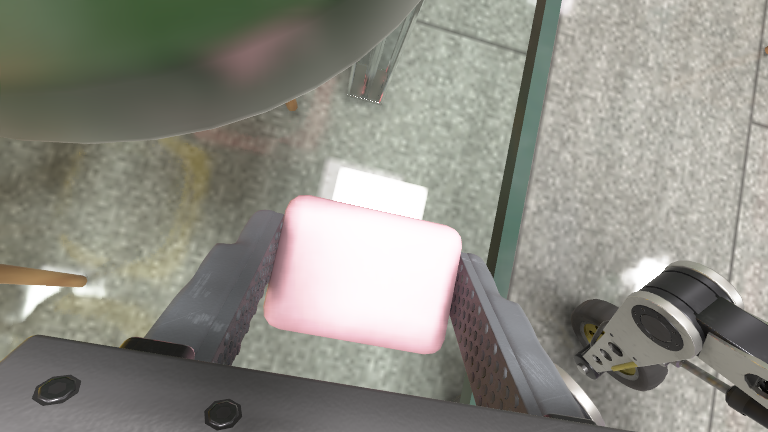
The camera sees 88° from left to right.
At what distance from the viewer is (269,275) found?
0.14m

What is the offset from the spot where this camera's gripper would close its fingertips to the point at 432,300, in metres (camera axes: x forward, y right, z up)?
(-0.013, 0.023, -0.015)

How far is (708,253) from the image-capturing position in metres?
1.05

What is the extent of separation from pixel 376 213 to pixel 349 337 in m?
0.04

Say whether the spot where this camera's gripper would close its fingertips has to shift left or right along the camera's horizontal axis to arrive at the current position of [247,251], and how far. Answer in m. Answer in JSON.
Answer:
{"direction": "left", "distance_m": 0.033}

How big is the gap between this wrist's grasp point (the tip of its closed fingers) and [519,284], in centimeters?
89.2

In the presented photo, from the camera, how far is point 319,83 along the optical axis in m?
0.13

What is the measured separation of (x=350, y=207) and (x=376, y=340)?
4.7 cm

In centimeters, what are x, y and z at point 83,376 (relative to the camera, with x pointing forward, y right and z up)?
(5.3, -4.0, -2.1)

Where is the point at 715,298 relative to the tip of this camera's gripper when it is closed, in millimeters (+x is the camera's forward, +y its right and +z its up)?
(345, 421, -88)

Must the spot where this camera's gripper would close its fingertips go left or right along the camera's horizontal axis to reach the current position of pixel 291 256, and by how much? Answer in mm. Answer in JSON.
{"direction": "left", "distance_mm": 25}

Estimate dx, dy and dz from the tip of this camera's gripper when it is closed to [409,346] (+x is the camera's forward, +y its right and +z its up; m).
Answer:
(-0.014, 0.015, -0.031)

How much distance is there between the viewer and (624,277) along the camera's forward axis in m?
1.01

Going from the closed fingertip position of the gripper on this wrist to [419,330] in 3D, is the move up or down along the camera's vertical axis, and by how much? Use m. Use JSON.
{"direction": "down", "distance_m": 0.025}

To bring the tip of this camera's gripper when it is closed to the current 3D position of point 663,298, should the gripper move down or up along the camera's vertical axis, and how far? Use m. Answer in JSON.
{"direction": "down", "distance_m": 0.091}

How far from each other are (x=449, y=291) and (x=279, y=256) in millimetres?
61

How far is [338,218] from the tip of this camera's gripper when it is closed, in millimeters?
23

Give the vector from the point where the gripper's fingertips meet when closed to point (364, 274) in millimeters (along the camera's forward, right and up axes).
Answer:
(-16, -1, -5)

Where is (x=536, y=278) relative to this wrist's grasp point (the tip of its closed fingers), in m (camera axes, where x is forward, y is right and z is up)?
(0.820, 0.380, -0.138)

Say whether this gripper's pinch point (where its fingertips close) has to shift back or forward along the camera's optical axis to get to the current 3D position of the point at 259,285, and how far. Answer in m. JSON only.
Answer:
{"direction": "back", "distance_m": 0.037}
